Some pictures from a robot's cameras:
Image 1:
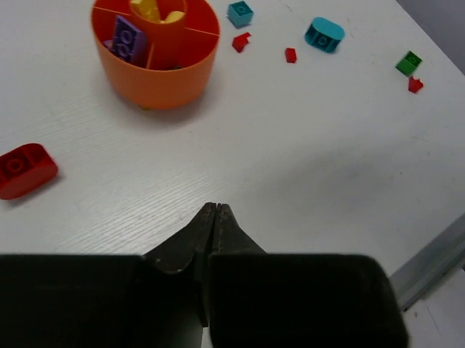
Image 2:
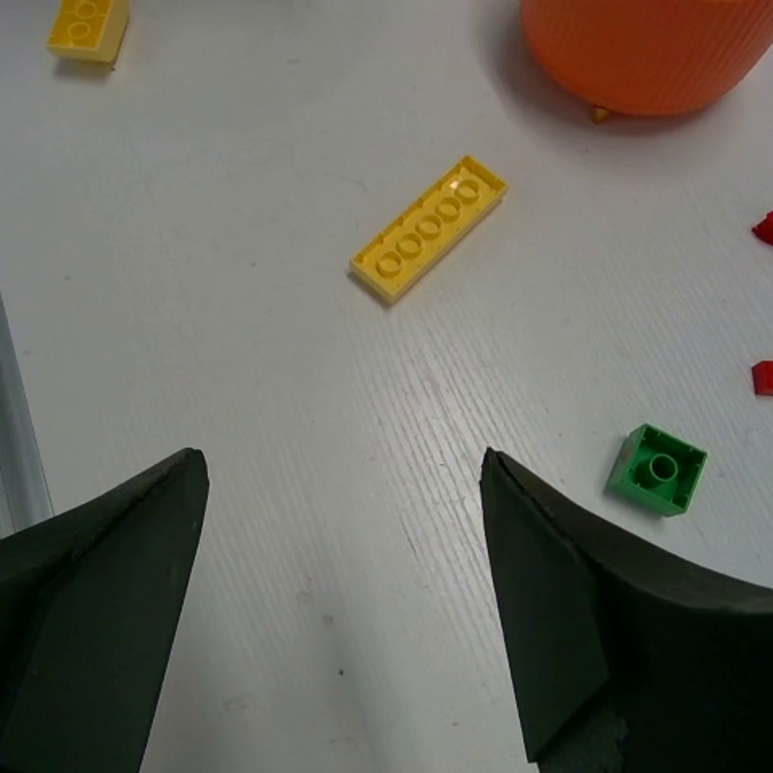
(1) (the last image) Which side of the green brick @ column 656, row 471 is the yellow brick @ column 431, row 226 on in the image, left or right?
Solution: left
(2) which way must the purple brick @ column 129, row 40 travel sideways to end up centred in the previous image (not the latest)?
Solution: right
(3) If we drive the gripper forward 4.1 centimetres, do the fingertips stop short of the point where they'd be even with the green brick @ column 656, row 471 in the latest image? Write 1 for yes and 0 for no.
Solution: 1
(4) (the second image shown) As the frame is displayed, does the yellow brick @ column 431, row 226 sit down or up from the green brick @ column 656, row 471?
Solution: up
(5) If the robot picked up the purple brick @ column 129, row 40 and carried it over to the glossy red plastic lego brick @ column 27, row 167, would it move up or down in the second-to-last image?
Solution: down
